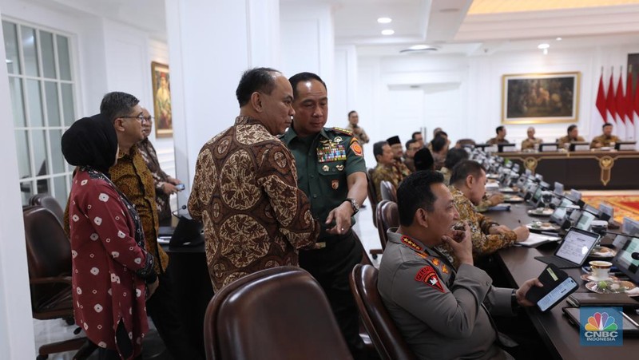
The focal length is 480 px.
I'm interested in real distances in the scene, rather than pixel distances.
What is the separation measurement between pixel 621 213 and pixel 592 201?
1.09 meters

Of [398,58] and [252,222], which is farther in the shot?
[398,58]

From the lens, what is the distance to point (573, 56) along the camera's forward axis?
11.3m

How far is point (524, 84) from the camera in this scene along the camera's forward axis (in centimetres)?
1148

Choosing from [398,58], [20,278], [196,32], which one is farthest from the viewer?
[398,58]

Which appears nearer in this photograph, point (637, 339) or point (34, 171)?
point (637, 339)

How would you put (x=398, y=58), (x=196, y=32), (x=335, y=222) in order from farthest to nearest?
(x=398, y=58) > (x=196, y=32) > (x=335, y=222)

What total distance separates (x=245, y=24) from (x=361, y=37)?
6.05m

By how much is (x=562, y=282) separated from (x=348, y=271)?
84 cm

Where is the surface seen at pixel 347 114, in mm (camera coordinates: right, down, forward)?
(481, -1110, 8086)

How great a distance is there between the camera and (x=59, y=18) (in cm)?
464

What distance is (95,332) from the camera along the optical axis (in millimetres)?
1802

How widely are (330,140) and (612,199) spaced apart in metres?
7.36

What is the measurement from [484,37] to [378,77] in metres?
4.39

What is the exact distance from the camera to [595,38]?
10.1 meters

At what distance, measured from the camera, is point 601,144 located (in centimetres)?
929

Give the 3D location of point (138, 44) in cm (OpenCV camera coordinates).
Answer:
(-222, -167, 586)

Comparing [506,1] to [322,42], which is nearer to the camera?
[322,42]

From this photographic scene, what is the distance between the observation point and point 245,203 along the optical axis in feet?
4.94

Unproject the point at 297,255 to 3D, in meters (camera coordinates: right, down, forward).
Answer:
(-0.08, 0.26, 1.67)

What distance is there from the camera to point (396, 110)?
12375mm

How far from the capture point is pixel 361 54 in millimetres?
11758

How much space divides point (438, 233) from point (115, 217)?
3.80ft
